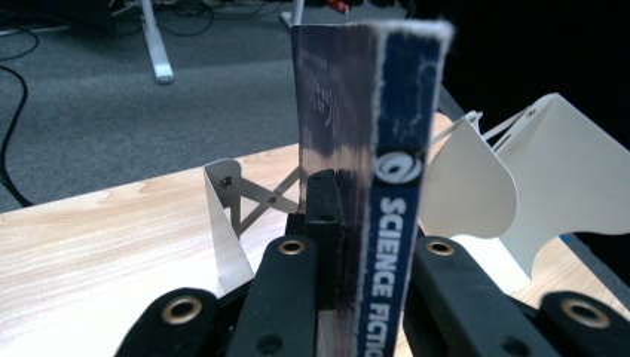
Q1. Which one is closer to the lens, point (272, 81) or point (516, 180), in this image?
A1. point (516, 180)

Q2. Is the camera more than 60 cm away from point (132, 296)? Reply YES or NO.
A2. NO

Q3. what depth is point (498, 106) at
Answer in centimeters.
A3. 131.4

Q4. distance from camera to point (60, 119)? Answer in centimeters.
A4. 115.3

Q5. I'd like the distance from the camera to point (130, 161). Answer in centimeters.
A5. 111.2

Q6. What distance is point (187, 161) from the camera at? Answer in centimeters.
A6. 116.2

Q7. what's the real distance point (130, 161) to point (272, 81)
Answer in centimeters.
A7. 72.4

